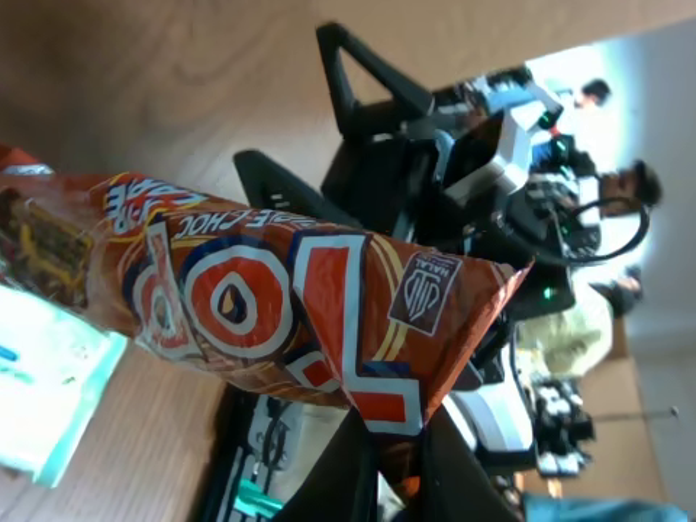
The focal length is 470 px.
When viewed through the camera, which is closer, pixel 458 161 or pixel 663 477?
pixel 458 161

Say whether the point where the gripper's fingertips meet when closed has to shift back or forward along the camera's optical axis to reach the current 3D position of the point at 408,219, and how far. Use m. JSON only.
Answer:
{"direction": "forward", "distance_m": 0.159}

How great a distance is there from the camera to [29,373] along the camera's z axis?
25.0 centimetres

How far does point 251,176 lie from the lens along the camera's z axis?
0.698ft

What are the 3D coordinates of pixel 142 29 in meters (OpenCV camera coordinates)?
(-0.170, -0.192, 0.405)

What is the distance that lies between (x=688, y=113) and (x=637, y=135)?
0.378 meters

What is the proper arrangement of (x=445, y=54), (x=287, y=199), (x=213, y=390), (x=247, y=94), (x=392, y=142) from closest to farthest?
(x=287, y=199), (x=392, y=142), (x=213, y=390), (x=247, y=94), (x=445, y=54)

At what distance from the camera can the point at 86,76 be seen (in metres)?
0.345

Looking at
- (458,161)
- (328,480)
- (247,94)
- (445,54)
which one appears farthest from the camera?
(445,54)

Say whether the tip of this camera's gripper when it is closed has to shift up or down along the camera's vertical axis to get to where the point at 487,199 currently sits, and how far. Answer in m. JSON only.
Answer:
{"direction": "up", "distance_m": 0.064}

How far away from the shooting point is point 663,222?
12.293 feet

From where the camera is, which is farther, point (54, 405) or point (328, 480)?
point (54, 405)

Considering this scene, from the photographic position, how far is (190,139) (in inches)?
17.13

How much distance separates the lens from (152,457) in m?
0.333

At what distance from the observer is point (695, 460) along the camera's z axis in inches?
136.71

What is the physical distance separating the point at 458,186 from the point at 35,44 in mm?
284

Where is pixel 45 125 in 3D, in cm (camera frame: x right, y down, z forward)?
(-18.9, -8.5, 31.1)

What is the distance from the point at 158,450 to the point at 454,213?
0.856 feet

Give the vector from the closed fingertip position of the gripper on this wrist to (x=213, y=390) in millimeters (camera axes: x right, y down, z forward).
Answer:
(-117, 73, 304)

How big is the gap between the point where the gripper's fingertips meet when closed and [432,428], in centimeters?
1.9

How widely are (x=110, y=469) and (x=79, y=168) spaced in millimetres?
194

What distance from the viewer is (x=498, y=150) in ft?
0.726

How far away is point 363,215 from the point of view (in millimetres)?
263

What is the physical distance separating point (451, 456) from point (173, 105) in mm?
424

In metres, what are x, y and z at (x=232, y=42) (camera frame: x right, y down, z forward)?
(-0.126, -0.241, 0.532)

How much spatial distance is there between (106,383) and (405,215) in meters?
0.219
